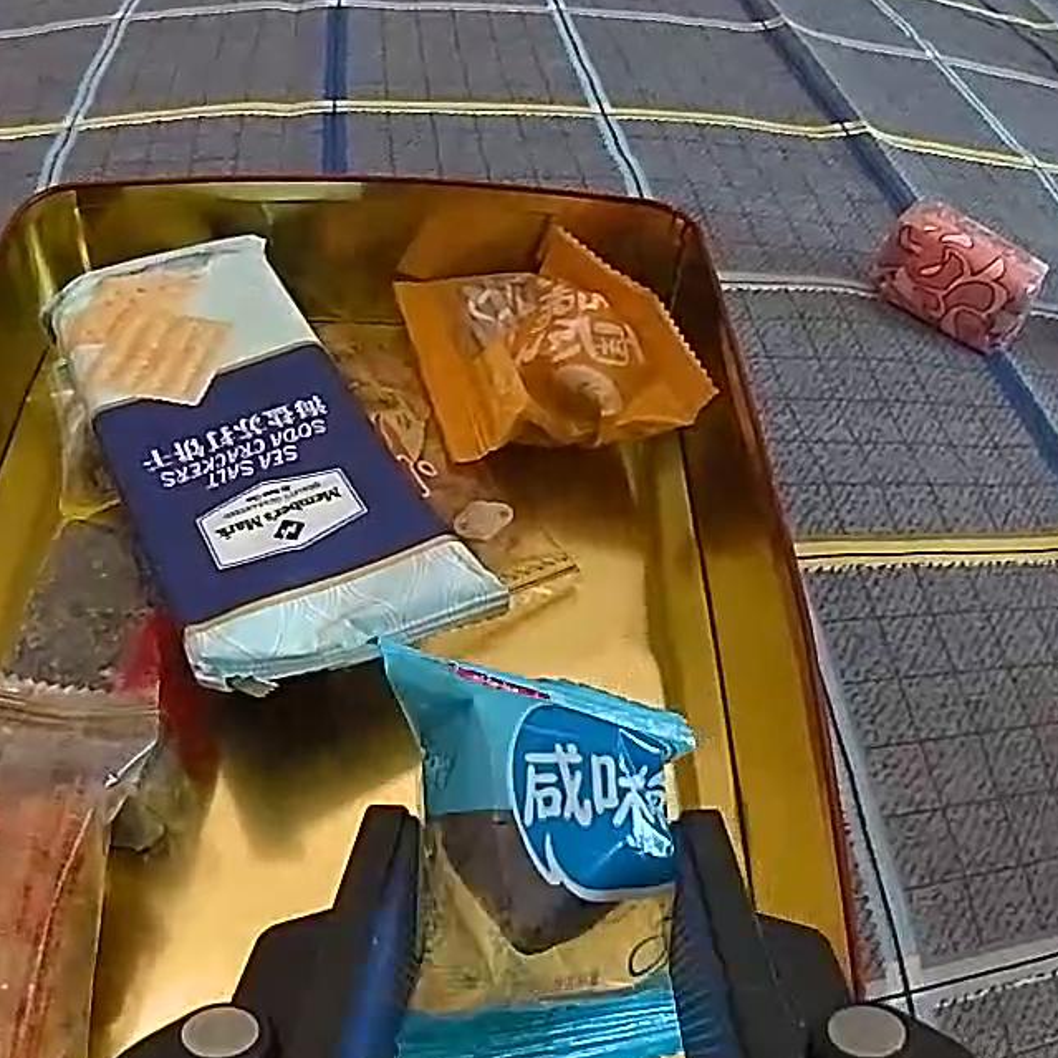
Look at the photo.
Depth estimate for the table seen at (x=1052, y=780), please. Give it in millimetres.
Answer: approximately 219 mm
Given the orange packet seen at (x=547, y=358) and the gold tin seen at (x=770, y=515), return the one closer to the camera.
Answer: the gold tin
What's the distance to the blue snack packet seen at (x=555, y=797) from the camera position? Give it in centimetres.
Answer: approximately 11.4 cm
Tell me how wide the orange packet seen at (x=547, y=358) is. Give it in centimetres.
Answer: approximately 6.2 cm
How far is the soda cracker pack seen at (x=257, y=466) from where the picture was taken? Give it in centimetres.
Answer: approximately 19.1 cm
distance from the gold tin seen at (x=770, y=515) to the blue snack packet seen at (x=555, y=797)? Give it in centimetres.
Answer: approximately 9.9 cm
